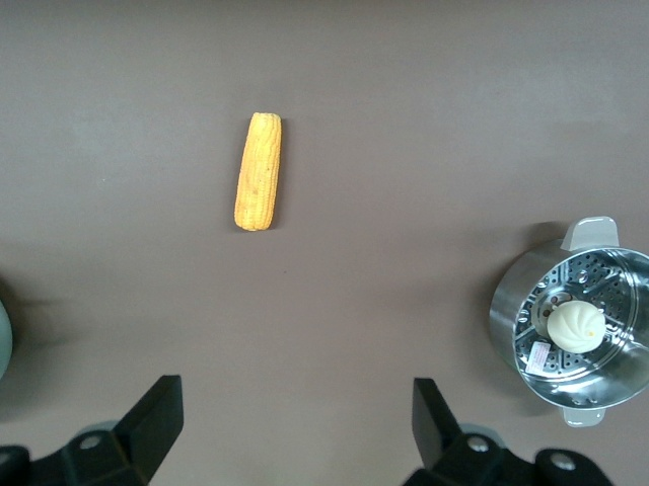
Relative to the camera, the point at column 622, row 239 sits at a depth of 59.0 centimetres.
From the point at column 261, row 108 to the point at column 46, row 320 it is 44.9 centimetres.
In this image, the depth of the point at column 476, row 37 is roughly 52.6 centimetres.
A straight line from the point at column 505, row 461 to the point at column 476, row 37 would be 56.4 centimetres long.
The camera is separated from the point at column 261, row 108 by 53.5 centimetres.
